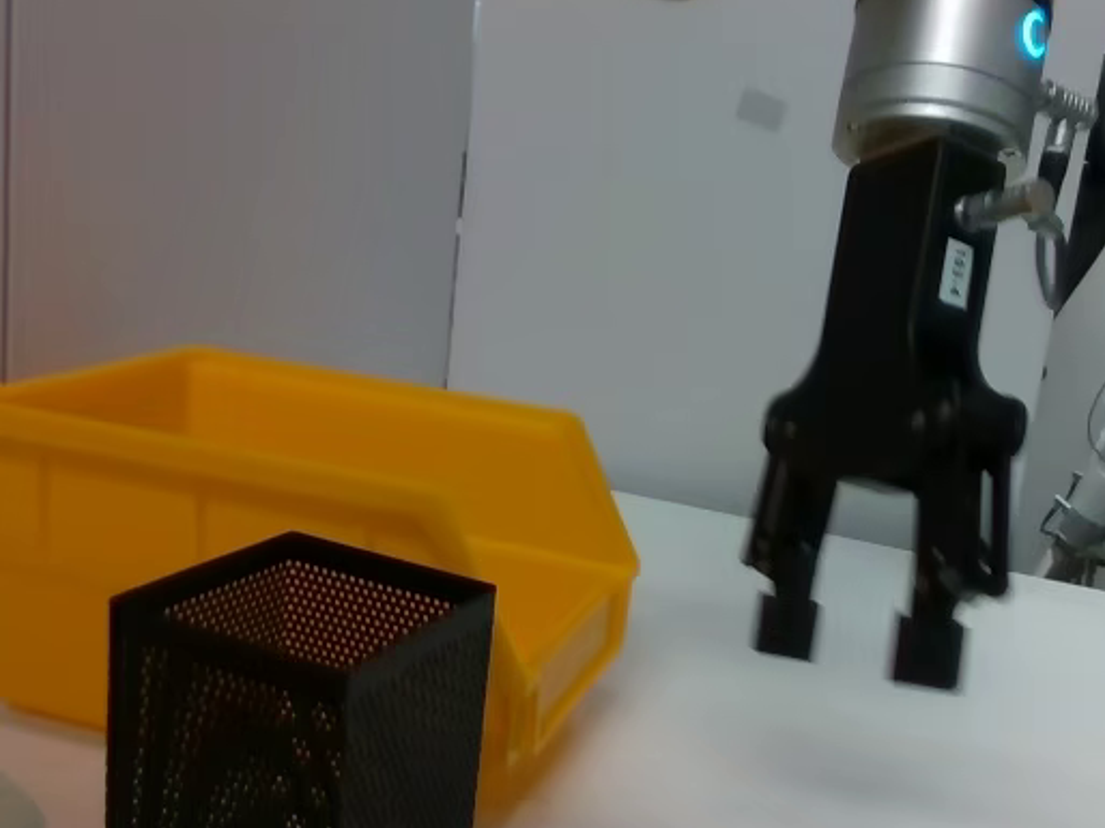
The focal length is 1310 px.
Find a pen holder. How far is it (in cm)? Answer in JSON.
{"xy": [291, 755], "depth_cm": 31.8}
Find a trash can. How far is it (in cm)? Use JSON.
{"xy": [325, 489], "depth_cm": 42.8}
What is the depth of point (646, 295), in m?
0.891
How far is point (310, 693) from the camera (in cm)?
31.3
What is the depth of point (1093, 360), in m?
2.531
